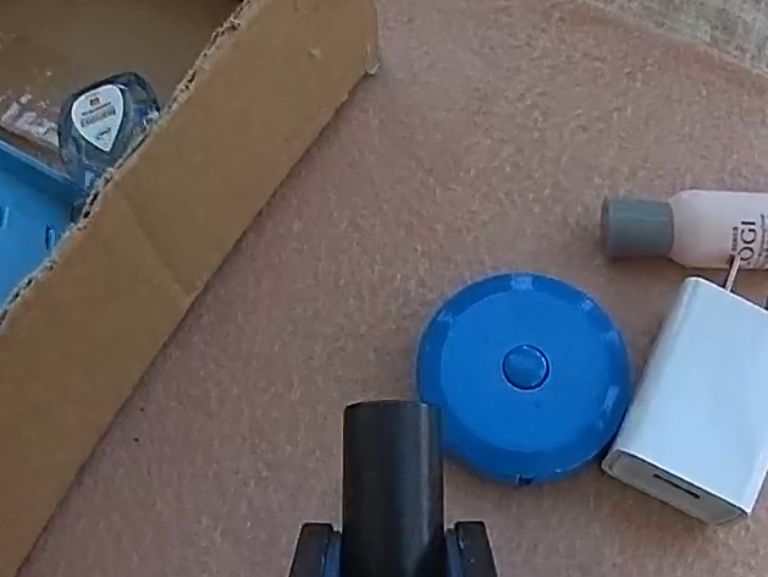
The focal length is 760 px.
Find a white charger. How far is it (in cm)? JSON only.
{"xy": [702, 430], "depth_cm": 15.3}
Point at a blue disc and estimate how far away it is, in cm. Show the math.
Position in the image: (525, 369)
Endpoints: (480, 280), (570, 472)
Span in pixels = √((570 − 480)² + (472 − 280)²) = 212 px
Actual span ≈ 5.0 cm
Distance = focal length × actual span ÷ span in pixels = 760 × 5.0 ÷ 212 = 17.9 cm
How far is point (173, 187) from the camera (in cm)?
15.3
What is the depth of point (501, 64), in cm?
22.0
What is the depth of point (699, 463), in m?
0.150
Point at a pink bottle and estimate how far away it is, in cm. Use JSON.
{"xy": [702, 226], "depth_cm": 17.6}
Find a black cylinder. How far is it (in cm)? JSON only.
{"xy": [390, 492], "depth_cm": 11.4}
